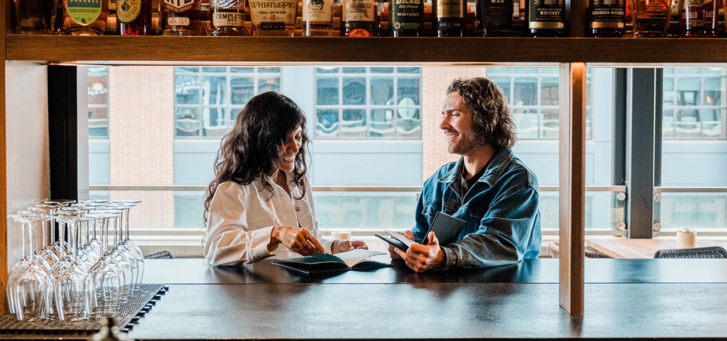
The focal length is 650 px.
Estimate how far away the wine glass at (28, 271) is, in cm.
149.5
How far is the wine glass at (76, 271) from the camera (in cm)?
150.3
